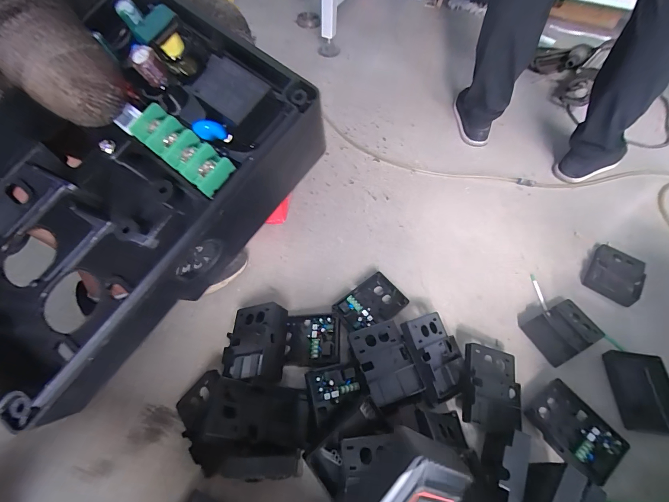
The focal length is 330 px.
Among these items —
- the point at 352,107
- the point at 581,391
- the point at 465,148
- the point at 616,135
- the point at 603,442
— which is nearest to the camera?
the point at 603,442

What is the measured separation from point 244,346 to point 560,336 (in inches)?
21.55

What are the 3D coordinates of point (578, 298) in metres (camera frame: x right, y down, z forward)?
(0.480, 0.093, 0.646)

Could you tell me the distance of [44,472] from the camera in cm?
47.6

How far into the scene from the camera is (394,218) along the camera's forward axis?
0.752 meters

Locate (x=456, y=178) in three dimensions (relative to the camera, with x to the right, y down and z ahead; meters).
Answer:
(0.308, -0.181, 0.827)

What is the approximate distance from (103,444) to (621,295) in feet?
3.092

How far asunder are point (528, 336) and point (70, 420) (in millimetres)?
780

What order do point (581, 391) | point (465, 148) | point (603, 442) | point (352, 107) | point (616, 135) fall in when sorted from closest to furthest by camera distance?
point (603, 442), point (581, 391), point (616, 135), point (465, 148), point (352, 107)

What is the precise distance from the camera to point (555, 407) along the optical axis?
53.6 cm

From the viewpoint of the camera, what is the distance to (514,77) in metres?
0.740

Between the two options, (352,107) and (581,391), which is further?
(352,107)

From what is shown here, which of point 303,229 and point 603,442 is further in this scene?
point 303,229

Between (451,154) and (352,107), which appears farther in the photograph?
(352,107)

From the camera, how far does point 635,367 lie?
553 millimetres

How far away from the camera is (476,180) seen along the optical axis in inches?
32.10

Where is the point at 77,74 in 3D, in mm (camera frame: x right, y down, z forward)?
(-73, -50, 93)

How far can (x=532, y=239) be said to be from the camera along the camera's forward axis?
717 millimetres

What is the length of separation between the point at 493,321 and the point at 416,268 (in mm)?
173

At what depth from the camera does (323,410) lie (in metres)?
0.509

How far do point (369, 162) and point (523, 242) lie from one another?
0.407 metres

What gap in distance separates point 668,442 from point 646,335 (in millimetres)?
189

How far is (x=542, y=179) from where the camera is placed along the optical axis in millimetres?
804
